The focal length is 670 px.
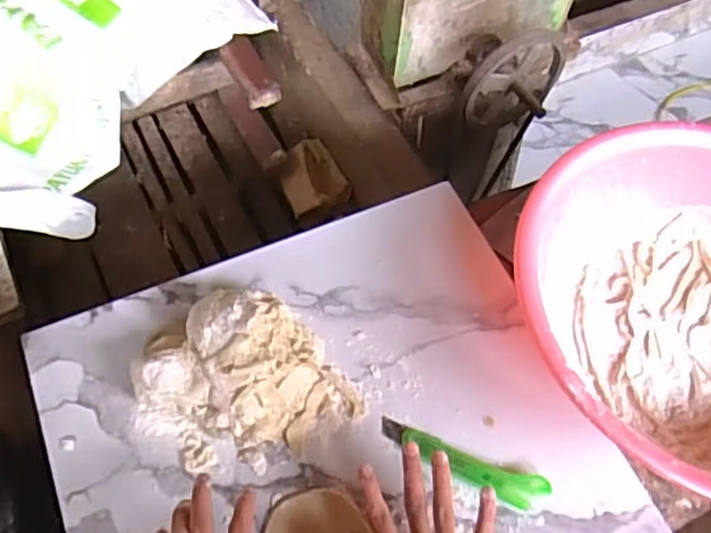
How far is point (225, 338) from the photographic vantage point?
0.631m

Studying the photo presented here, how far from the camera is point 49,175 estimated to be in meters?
0.960

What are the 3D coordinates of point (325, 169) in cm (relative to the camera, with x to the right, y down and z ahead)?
(-5.5, -18.1, 124.1)

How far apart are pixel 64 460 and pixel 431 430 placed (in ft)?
1.117

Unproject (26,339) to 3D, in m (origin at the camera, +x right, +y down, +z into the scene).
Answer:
(-0.326, 0.072, 0.686)

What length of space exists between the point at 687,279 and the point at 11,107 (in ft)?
3.069

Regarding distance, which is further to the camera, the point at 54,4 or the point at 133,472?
the point at 54,4

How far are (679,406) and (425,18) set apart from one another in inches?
25.23

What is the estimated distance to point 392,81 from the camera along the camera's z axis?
1066 mm

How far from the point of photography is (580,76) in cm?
195.7

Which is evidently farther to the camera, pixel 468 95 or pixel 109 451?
pixel 468 95

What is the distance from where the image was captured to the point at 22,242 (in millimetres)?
1122

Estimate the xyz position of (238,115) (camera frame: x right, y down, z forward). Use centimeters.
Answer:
(-21.6, -28.1, 124.7)

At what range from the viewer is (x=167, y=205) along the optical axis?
47.85 inches

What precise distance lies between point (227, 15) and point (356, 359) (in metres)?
0.691

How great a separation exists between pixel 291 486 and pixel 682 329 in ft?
1.474

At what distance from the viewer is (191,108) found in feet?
4.331

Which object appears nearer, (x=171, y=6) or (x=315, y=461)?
(x=315, y=461)

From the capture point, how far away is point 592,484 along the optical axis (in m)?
0.633

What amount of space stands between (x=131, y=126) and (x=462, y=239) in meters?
0.793

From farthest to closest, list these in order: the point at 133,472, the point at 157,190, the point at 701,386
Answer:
the point at 157,190
the point at 701,386
the point at 133,472

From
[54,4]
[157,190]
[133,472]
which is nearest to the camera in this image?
[133,472]

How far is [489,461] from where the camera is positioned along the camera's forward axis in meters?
0.644
